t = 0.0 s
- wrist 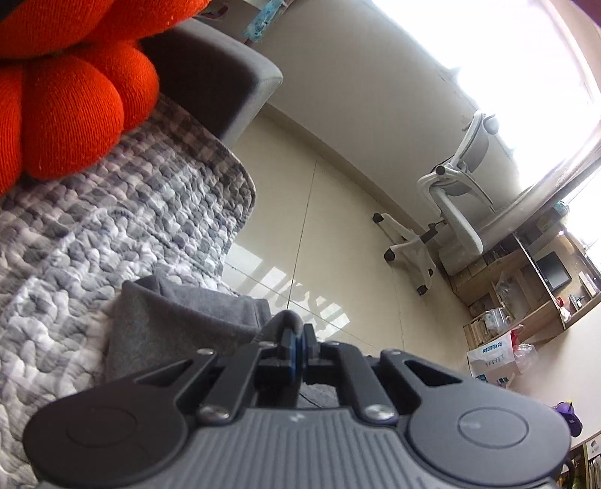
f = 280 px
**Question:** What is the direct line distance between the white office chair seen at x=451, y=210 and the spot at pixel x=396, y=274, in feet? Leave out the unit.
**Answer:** 1.5

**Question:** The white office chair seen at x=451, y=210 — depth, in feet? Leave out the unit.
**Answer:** 4.2

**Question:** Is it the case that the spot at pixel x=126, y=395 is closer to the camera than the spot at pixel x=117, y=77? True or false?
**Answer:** True

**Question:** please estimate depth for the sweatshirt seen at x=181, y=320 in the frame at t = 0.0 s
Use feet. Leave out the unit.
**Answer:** 0.5

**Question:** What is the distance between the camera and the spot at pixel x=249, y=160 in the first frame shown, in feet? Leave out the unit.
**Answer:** 4.0

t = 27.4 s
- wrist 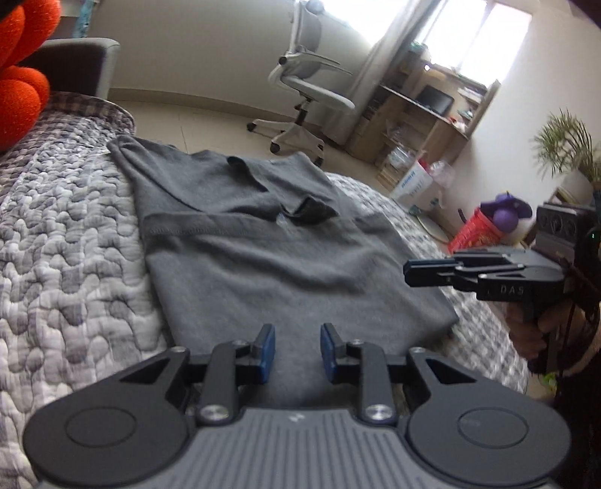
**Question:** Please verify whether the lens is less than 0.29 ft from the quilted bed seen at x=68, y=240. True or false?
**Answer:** False

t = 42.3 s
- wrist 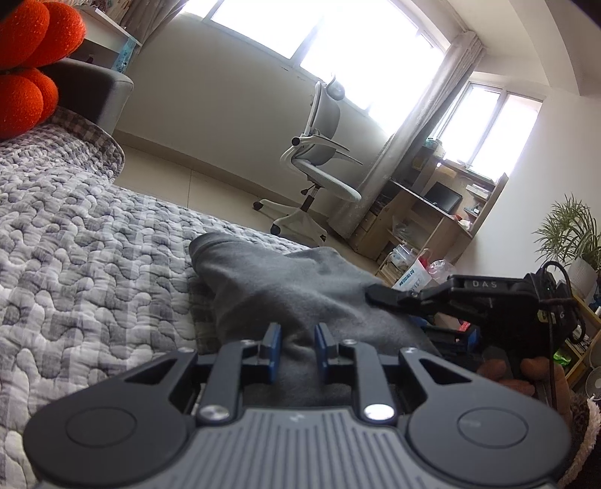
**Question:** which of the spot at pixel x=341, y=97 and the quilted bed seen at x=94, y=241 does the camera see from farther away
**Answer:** spot at pixel x=341, y=97

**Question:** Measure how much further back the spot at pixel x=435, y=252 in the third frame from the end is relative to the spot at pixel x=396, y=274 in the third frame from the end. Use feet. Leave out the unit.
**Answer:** 2.2

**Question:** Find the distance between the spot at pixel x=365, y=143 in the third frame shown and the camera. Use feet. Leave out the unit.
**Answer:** 7.1

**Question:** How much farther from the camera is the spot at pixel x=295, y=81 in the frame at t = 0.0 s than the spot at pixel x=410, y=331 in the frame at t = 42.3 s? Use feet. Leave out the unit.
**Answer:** 4.3

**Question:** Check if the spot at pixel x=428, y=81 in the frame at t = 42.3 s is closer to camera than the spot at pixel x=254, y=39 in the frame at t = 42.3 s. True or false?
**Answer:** False

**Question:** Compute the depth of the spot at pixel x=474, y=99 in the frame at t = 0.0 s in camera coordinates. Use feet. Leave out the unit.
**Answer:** 4.5

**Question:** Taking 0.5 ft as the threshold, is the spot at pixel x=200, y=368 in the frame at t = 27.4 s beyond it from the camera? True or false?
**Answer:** False

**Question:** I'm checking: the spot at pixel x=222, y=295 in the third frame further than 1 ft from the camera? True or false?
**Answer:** False

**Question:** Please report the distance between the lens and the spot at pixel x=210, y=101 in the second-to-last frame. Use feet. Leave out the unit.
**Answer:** 5.7

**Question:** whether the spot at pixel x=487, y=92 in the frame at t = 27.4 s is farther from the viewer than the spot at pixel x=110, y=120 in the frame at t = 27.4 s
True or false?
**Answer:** True

